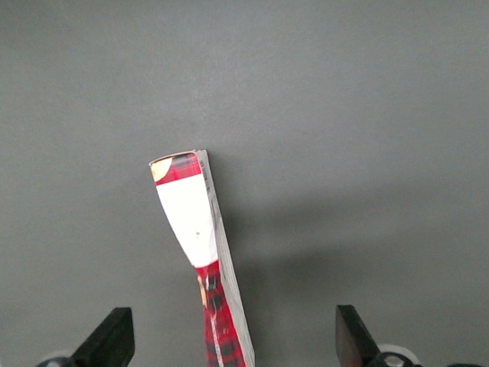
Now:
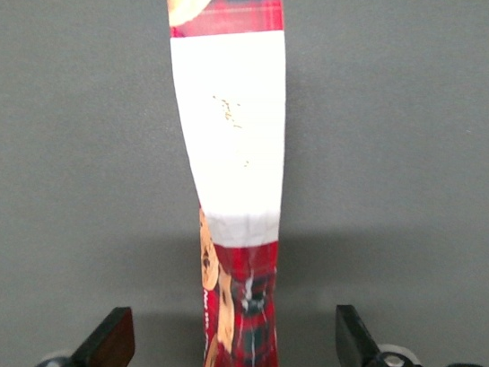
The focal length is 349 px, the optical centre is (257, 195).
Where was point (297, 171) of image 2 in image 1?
[235, 207]
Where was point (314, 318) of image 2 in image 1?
[261, 283]
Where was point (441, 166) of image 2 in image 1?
[313, 190]
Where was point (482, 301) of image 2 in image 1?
[351, 258]
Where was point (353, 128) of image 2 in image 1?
[260, 179]
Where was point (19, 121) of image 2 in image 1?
[82, 209]
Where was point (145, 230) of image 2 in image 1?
[161, 253]
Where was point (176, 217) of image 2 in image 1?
[175, 243]
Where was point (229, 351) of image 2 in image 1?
[206, 305]
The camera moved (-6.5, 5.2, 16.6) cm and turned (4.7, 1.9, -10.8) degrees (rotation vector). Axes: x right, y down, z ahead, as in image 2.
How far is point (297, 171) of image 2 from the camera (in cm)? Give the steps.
Same point in image 1: (235, 207)
Lens distortion: small
Corrected for the turn = (235, 207) rotated by (-4.7, -1.9, 10.8) degrees = (219, 230)
Shift in x = 219 − 297 = -78 px
Pixels from centre = 219 − 257 = -38 px
Depth = (focal length × move right − pixels from centre × move ahead) / shift = (349 × (-6.5) − (-38) × 16.6) / (-78) = (-2268.5 − (-630.8)) / (-78) = -1637.7 / (-78) = 21.0 cm
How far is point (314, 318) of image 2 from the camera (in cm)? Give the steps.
Same point in image 1: (261, 283)
Lens distortion: small
Corrected for the turn = (261, 283) rotated by (-4.7, -1.9, 10.8) degrees = (230, 312)
Shift in x = 230 − 314 = -84 px
Pixels from centre = 230 − 257 = -27 px
Depth = (focal length × move right − pixels from centre × move ahead) / shift = (349 × (-6.5) − (-27) × 16.6) / (-84) = (-2268.5 − (-448.2)) / (-84) = -1820.3 / (-84) = 21.7 cm
